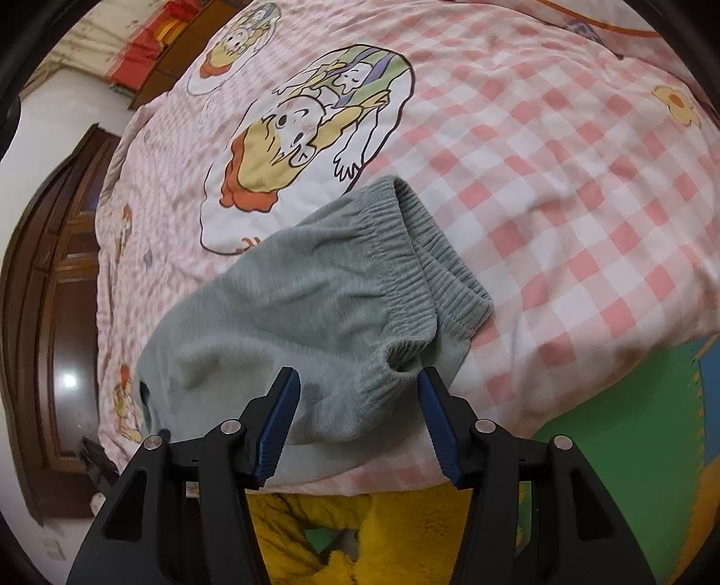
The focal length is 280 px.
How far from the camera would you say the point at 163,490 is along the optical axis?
0.046m

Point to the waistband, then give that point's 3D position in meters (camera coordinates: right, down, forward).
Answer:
[413,251], at (0.027, -0.026, 0.140)

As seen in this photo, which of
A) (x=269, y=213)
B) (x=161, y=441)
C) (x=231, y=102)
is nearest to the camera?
(x=161, y=441)

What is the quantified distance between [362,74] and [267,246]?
0.699ft

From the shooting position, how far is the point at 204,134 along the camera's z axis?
417mm

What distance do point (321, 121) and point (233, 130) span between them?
0.206m

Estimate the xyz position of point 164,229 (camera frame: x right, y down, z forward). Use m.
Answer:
(-0.390, -0.147, 0.438)

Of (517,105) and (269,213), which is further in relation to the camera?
(269,213)

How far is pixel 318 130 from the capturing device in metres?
0.231

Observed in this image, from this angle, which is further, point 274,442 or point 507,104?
point 507,104

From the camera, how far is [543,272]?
0.116 metres

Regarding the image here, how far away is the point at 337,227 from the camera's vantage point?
153mm

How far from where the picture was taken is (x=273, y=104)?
0.925 ft

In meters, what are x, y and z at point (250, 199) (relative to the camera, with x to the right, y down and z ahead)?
(-0.118, -0.112, 0.266)

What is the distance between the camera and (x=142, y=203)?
22.08 inches

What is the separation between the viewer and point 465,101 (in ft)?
0.494

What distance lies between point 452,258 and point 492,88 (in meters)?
0.138

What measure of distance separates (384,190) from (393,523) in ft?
0.770
